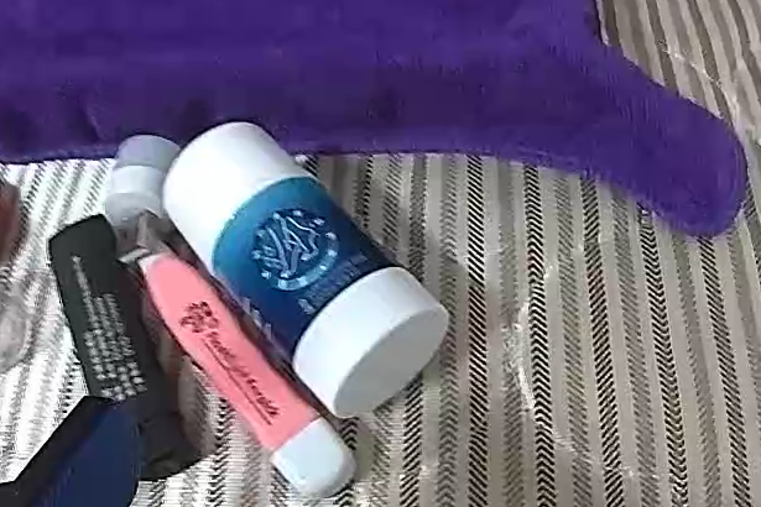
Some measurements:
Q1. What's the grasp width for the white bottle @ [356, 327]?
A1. 3.3 centimeters

